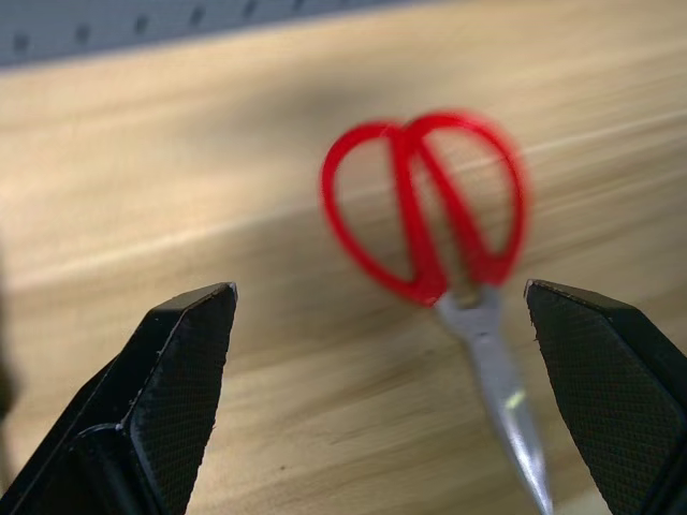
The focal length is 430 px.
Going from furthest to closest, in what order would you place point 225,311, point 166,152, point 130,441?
point 166,152 > point 225,311 > point 130,441

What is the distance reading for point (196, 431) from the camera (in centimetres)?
7.5

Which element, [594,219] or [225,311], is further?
[594,219]

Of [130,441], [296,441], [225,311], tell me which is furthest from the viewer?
[296,441]

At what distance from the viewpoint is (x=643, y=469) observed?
2.52 inches

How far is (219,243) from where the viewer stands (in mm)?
188

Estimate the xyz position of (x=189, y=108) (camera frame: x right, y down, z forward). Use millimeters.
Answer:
(-76, -76, 210)

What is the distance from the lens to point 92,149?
0.198 m

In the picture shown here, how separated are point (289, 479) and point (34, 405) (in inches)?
4.06

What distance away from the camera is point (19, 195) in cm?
18.7

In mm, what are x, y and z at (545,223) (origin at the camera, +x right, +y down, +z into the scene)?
(100, -18, 205)

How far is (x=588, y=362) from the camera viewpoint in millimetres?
78

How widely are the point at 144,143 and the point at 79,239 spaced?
0.054 m

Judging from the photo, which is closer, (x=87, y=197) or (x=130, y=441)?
(x=130, y=441)

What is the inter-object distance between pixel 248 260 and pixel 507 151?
139mm

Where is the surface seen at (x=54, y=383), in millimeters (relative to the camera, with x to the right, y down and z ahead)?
(-114, 49, 165)

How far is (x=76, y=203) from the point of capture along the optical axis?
0.618 feet

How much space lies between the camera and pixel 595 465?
0.076 metres

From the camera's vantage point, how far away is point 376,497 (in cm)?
16.0

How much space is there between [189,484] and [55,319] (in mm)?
137

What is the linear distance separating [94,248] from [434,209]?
154mm

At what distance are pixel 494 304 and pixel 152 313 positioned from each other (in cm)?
14.6

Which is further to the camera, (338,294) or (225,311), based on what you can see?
(338,294)
